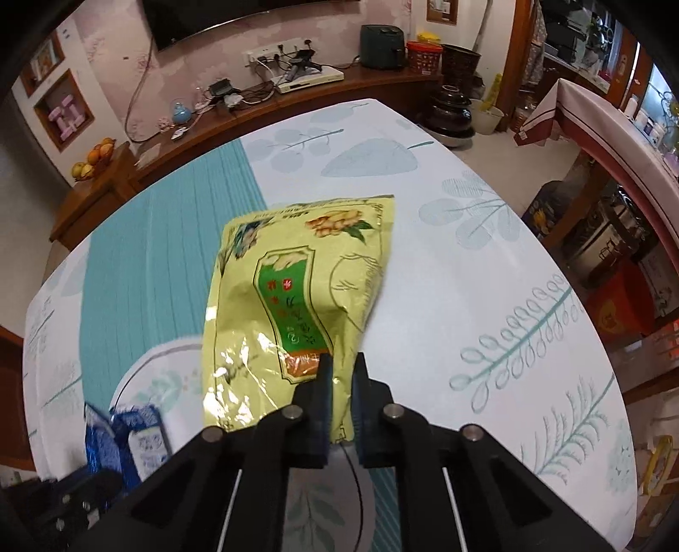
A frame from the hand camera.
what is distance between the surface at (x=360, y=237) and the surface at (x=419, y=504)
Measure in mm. 122 millimetres.
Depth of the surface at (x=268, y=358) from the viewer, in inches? 5.1 inches.
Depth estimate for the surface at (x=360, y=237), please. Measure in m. 0.136 metres.
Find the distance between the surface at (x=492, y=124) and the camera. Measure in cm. 124.5 centimetres.
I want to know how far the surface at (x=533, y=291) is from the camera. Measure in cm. 14.5 centimetres.
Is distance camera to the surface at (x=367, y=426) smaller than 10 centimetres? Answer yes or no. Yes.
